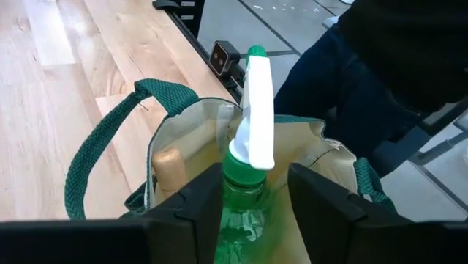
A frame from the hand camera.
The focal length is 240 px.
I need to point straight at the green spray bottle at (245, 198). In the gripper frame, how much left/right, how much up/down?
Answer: It's 5 millimeters to the left and 23 millimeters down in the gripper's frame.
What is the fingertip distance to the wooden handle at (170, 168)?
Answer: 49 millimeters, roughly.
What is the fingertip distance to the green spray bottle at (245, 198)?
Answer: 29 millimeters, roughly.
